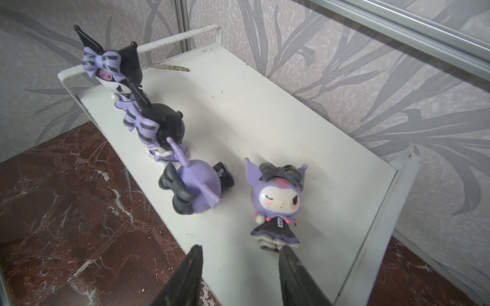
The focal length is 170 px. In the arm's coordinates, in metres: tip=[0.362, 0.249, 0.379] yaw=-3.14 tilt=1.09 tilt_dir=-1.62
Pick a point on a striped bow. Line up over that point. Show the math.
Striped bow: pixel (148, 131)
Going straight down, the gripper lands at: (232, 260)
Error right in the picture ≈ -0.059 m
Error up in the picture ≈ 0.063 m
Picture right, in the arm's axes = (cos(yaw), sin(yaw)) = (cos(-3.14), sin(-3.14)) = (-1.000, -0.002)
Picture up, in the arm's axes = (-sin(yaw), cos(yaw)) = (0.002, -1.000)
Move = error right × picture right + error up × picture up = -0.059 × (-1.000, -0.002) + 0.063 × (0.002, -1.000) = (0.059, -0.063) m
New position = tip + move = (0.362, 0.249) + (0.059, -0.063) = (0.421, 0.186) m
Distance to move = √(0.059² + (-0.063)²) = 0.086 m
Lined up before moving (within 0.02 m)? 0.086 ≥ 0.02, so no
